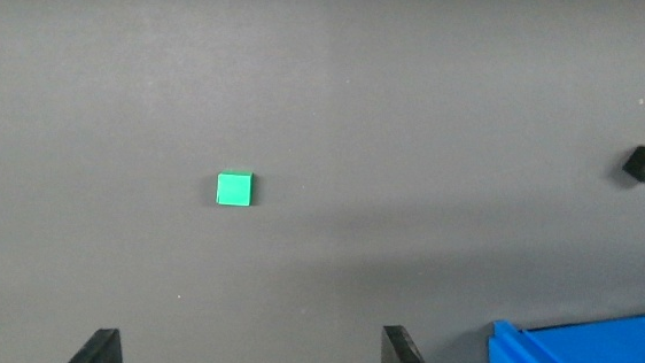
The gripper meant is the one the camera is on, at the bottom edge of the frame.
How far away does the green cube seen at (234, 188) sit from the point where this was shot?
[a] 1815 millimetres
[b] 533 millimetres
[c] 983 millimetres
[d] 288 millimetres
b
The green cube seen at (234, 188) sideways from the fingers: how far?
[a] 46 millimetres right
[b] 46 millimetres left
b
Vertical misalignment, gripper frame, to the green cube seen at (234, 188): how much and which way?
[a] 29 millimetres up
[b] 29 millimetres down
a
